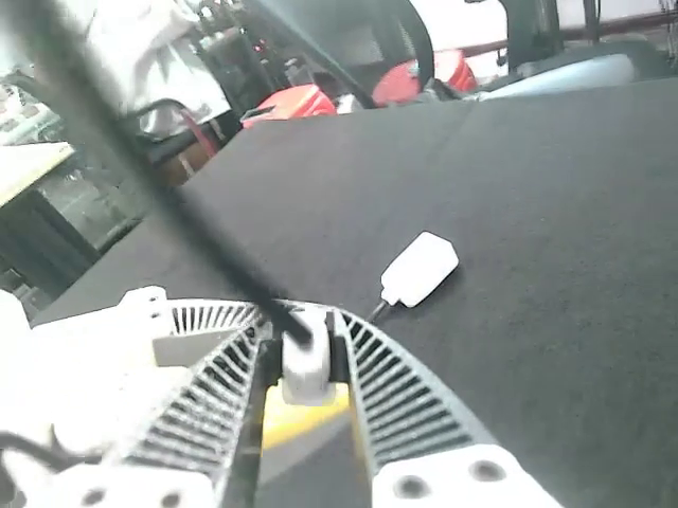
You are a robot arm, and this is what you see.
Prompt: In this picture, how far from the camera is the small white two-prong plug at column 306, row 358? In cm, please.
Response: Estimated at 11.5 centimetres.

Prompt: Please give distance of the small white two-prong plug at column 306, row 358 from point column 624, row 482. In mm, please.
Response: Roughly 165 millimetres in a straight line.

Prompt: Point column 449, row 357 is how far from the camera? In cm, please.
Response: Around 27.5 centimetres.

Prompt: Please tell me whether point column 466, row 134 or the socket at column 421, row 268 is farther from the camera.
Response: It would be point column 466, row 134.

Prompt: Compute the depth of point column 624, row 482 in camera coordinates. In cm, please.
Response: Around 19.6 centimetres.

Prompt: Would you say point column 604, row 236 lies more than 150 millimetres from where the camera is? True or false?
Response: True.

